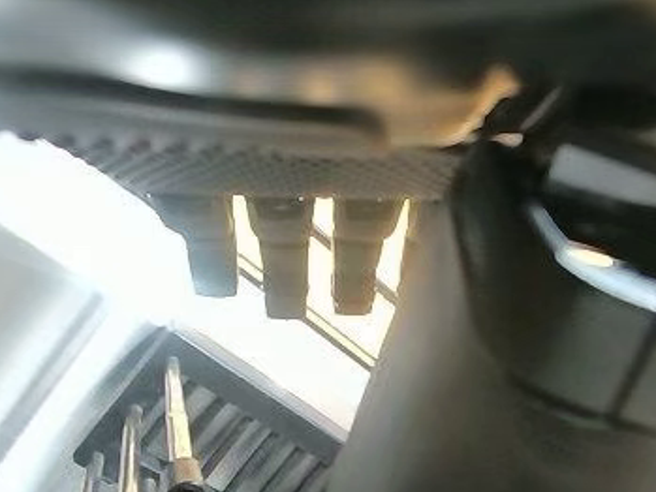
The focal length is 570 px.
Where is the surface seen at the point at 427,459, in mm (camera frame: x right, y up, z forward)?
(11, -23, 58)

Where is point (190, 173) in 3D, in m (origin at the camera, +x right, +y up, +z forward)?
(-0.017, 0.009, 0.076)

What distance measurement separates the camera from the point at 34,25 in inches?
2.05

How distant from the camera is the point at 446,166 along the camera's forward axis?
67mm

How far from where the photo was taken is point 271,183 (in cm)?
7.8

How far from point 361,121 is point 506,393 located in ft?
0.10

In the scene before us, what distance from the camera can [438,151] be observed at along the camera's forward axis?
0.06 meters

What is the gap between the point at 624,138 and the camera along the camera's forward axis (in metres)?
0.05

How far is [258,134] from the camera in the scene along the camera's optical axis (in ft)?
0.21

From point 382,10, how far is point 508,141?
0.02 m

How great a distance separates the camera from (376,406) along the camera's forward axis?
0.217 ft

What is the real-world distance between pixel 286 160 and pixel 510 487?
0.147ft

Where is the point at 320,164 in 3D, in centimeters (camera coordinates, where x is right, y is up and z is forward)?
(-0.1, 0.9, 7.2)

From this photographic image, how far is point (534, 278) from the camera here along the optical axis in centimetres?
4.9

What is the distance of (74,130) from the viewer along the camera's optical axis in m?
0.07

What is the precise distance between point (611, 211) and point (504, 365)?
18 mm

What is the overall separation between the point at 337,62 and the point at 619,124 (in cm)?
2.6
